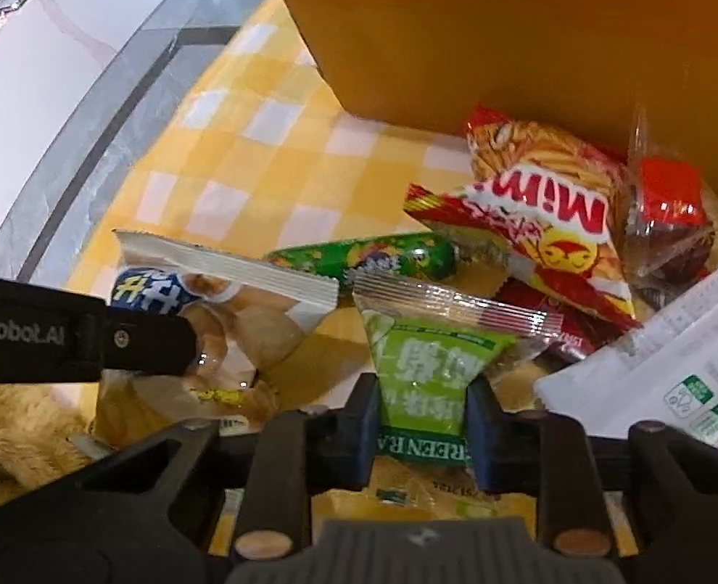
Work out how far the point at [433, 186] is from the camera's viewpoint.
Roughly 24.6 centimetres from the viewpoint.
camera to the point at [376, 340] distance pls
Somewhere near 14.8 centimetres.
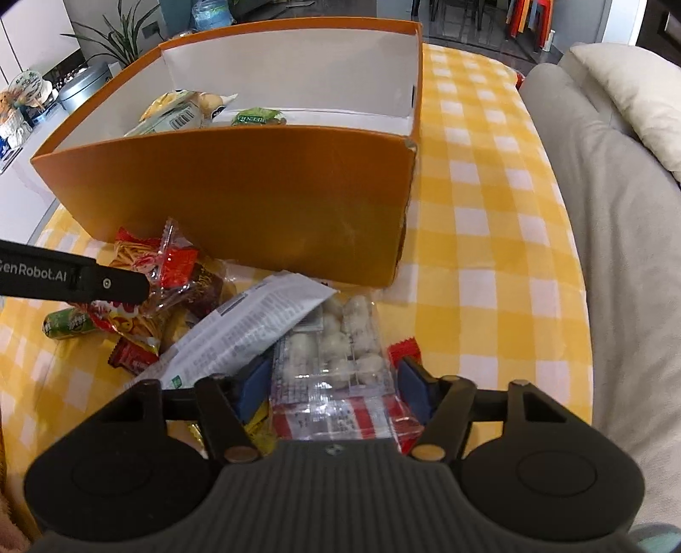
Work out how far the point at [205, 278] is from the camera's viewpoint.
Roughly 18.1 centimetres from the viewpoint.
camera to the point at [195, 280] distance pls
Somewhere near 17.5 centimetres.
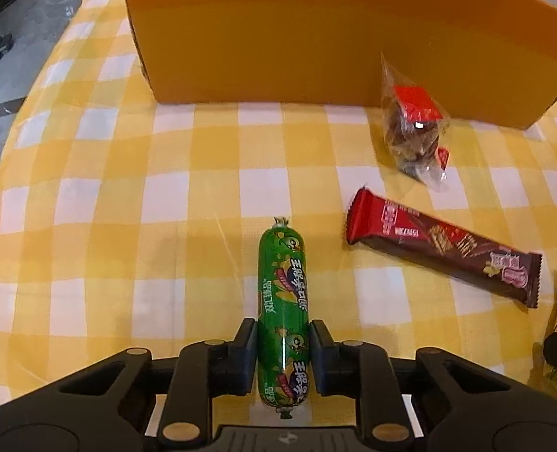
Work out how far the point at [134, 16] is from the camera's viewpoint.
Roughly 15.9 centimetres from the viewpoint.
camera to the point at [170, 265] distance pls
Somewhere near 18.1 centimetres.
